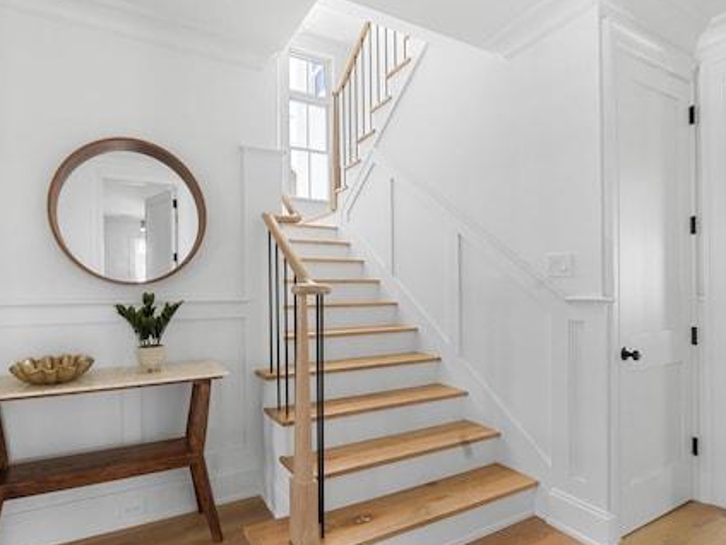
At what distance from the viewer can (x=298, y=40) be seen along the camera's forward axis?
491 cm

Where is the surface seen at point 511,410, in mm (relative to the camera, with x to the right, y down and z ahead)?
(761, 753, 2350)

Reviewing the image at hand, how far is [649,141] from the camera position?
7.55ft

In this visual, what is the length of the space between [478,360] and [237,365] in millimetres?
1410

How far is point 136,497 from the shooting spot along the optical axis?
179 cm

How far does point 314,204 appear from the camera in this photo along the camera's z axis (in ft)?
15.9

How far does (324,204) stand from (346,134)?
34.7 inches

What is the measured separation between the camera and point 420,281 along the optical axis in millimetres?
2949

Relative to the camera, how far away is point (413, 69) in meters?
3.07

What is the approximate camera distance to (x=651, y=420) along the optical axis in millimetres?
2281

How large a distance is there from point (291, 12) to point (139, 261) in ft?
4.90

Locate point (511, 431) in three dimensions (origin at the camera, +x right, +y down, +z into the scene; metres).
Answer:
(0.76, 0.86, 2.34)

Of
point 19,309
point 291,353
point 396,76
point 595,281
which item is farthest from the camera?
point 396,76

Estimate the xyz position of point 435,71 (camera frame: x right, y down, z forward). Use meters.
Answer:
(0.44, -1.35, 2.91)

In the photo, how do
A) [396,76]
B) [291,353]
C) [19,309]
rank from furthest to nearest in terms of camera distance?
[396,76], [291,353], [19,309]

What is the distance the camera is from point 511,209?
2.39 meters

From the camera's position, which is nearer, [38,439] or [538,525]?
[38,439]

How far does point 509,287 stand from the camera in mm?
2390

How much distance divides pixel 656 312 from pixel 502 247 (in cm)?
77

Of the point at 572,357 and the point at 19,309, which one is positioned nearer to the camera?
the point at 19,309

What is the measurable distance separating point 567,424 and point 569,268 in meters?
0.74

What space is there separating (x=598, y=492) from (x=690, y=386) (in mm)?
941

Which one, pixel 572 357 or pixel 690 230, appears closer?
pixel 572 357
